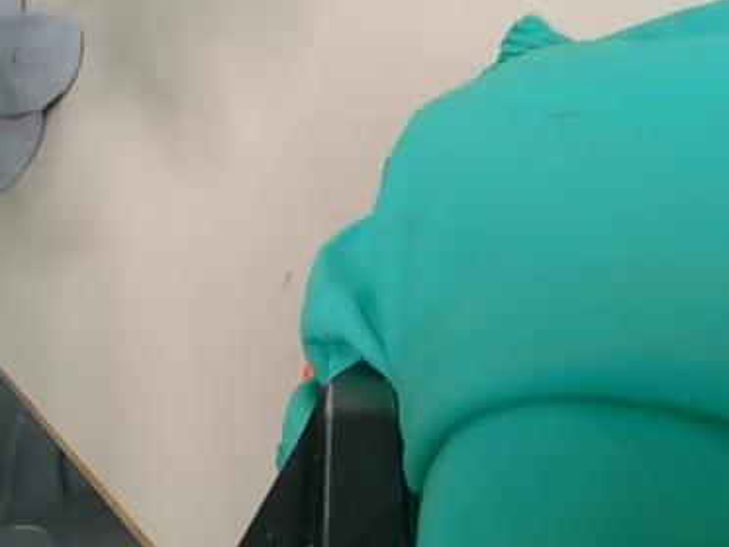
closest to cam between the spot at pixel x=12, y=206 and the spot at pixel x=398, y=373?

the spot at pixel x=398, y=373

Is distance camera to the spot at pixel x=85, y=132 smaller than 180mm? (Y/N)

N

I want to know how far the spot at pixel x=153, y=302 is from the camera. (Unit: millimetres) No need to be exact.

~331mm

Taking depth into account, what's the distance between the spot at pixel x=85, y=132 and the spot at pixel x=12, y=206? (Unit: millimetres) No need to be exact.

~64mm

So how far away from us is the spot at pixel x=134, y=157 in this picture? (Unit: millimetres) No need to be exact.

~373mm

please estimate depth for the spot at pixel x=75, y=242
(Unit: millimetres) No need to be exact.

~380mm

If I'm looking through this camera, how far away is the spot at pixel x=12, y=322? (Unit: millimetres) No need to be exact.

~390mm

